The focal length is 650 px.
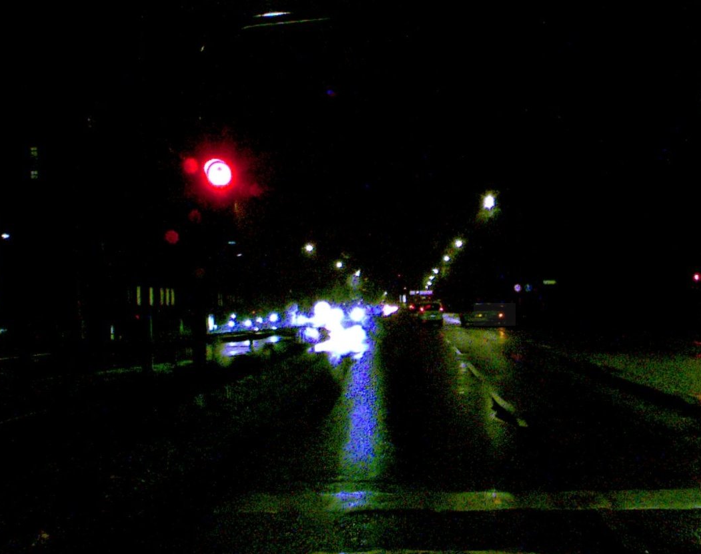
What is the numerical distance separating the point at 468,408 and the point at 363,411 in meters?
1.59

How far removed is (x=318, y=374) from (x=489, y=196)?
138 ft

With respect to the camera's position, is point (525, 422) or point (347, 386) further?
point (347, 386)

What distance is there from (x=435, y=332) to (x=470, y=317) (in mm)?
2714

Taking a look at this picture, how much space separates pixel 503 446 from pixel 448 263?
7006cm

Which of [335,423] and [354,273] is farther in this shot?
[354,273]

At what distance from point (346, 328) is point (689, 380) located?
3852 cm

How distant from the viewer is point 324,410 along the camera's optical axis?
994 centimetres

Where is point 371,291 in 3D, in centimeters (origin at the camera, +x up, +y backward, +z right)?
(-94, -4239, 155)

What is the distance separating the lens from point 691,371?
13.3 meters

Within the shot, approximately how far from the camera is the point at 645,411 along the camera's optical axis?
884 cm

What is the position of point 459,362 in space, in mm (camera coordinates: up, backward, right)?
(-2254, -17109, 2975)

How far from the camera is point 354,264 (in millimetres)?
42594

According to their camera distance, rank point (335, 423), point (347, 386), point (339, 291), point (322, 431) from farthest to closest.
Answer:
point (339, 291) > point (347, 386) > point (335, 423) > point (322, 431)

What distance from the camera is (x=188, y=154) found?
9335 mm

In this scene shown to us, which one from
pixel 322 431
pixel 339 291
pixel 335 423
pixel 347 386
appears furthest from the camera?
pixel 339 291

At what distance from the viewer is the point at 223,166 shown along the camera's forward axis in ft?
29.8

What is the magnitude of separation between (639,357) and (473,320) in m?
28.7

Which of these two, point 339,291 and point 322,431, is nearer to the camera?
point 322,431

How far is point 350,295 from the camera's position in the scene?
42.5 meters

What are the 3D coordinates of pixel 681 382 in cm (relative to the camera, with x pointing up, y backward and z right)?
(-197, -1171, 634)

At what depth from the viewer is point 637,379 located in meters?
12.3

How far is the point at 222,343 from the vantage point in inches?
701
